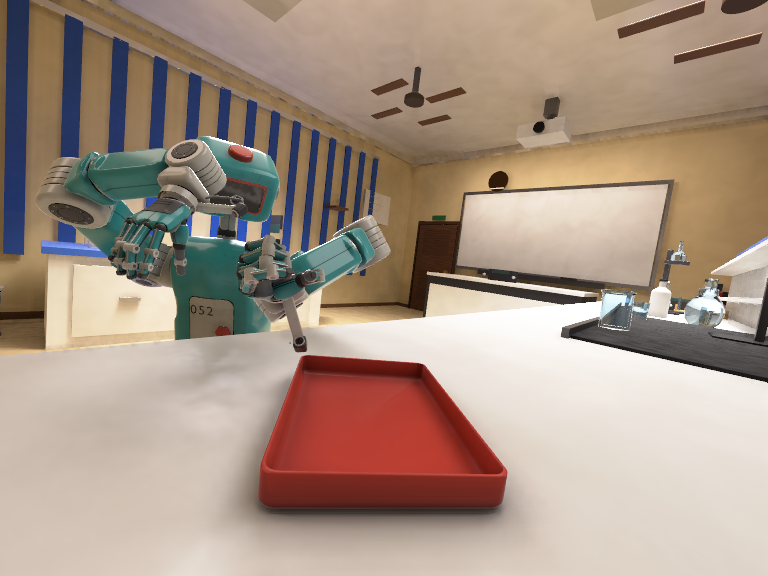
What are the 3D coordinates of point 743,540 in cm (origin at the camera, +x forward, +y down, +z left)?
(20.8, 16.6, -23.6)

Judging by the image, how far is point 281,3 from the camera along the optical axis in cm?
327.1

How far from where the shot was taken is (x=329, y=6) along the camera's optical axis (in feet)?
10.61

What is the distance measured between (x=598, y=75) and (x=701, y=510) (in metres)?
5.06

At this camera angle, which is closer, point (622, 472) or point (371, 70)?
point (622, 472)

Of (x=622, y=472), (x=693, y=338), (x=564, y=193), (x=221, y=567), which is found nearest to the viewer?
(x=221, y=567)

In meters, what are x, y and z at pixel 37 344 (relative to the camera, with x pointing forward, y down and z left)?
(2.780, 0.497, 3.049)

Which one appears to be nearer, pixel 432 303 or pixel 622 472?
pixel 622 472

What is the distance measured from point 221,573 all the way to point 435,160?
25.839ft

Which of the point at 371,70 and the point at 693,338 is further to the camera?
the point at 371,70

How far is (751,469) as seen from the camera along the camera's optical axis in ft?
0.98

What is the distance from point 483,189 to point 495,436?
6.97m

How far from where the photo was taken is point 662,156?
4722 millimetres

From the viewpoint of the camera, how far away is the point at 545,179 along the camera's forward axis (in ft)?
19.06

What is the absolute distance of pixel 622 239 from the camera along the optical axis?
16.380 ft

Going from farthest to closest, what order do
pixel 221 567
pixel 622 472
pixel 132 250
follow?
1. pixel 132 250
2. pixel 622 472
3. pixel 221 567

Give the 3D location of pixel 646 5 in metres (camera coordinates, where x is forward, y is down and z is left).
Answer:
(2.792, -2.497, -2.320)

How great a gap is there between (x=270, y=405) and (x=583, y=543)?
26.3cm

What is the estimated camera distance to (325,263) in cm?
43.4

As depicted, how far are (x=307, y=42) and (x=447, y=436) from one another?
482.1 centimetres

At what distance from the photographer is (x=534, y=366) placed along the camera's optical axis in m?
0.56

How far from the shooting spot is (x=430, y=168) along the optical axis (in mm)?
7521

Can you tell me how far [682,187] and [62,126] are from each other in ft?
25.82
